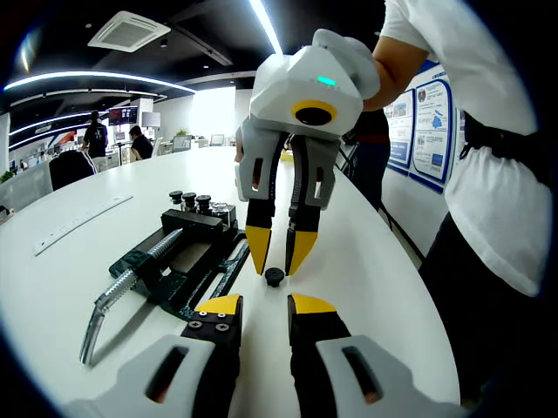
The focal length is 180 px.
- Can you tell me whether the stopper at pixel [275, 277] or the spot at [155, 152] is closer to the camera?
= stopper at pixel [275, 277]
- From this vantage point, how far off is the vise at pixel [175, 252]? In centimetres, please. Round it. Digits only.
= 16
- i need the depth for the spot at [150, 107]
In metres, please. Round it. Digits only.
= 4.59
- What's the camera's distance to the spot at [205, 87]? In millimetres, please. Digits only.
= 4644
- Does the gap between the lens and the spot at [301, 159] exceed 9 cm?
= Yes.
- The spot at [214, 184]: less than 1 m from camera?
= Yes.
